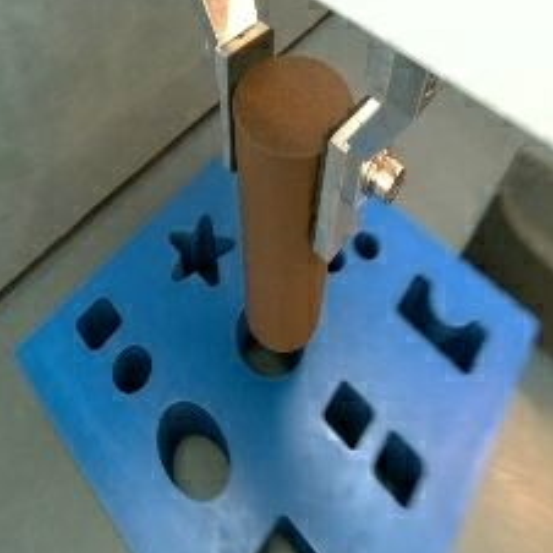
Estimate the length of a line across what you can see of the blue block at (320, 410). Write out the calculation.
True size ≈ 25.2 cm
Edges: (59, 307), (477, 473)
Apparent size = √((477 − 59)² + (473 − 307)²) = 450 px
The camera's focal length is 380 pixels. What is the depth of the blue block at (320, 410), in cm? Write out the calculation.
Distance from the camera = focal length × true size / apparent size = 380 × 25.2 / 450 = 21.3 cm
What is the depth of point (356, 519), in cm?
19.0
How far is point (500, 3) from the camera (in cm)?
6.4
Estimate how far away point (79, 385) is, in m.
0.217
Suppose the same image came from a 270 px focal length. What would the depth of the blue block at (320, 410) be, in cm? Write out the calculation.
Distance from the camera = focal length × true size / apparent size = 270 × 25.2 / 450 = 15.1 cm
